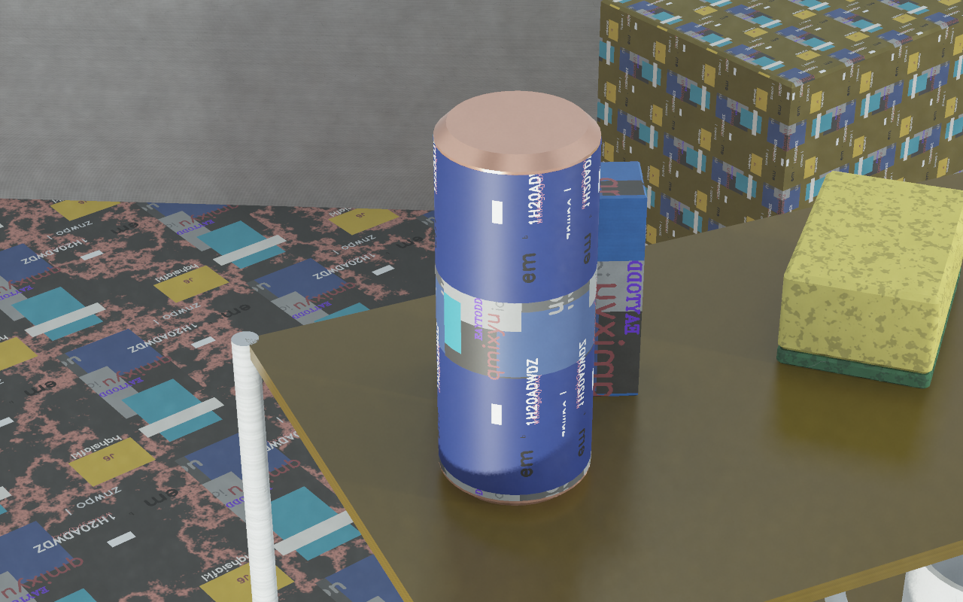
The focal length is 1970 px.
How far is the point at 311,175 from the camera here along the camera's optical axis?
3.620 m

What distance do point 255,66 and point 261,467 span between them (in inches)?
109.58

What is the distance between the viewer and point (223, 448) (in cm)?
300.6

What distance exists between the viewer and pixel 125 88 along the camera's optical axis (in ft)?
11.647

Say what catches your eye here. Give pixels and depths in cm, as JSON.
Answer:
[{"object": "can", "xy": [515, 293], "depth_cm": 62.3}]

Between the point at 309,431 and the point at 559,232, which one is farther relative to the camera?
the point at 309,431

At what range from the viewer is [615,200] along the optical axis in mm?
684

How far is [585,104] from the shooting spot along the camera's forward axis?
351.1 cm

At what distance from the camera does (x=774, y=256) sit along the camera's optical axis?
0.815 metres

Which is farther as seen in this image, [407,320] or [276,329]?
[276,329]

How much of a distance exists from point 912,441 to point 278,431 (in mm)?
2391

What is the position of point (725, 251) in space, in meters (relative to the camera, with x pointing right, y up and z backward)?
(0.101, 0.020, -0.818)

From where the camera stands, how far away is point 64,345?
3.254m

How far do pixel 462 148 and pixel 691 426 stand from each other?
6.34 inches

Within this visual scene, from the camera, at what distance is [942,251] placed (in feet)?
2.424

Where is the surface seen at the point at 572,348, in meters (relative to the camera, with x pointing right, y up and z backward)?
(0.030, -0.016, -0.642)

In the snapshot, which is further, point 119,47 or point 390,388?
point 119,47
